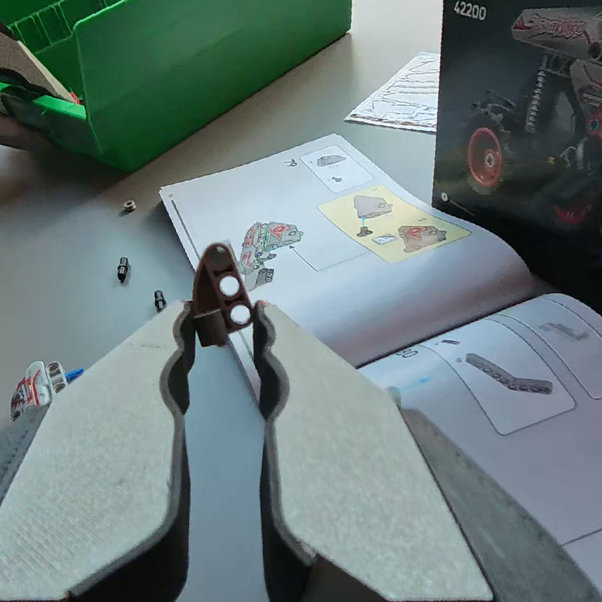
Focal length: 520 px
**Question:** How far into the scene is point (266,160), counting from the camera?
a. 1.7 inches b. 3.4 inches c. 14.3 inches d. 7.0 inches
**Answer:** c. 14.3 inches

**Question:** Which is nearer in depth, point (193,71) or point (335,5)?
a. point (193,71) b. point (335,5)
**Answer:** a. point (193,71)

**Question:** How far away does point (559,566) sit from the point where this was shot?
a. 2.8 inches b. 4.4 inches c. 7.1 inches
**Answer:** a. 2.8 inches

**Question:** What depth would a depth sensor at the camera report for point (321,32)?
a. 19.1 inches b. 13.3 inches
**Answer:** a. 19.1 inches

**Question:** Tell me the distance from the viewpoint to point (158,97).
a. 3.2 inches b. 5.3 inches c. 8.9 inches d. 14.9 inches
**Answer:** d. 14.9 inches

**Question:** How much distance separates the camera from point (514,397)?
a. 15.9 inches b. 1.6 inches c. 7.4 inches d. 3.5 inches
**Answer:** c. 7.4 inches

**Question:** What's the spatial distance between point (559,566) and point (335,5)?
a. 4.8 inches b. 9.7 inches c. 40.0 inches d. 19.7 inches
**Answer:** d. 19.7 inches

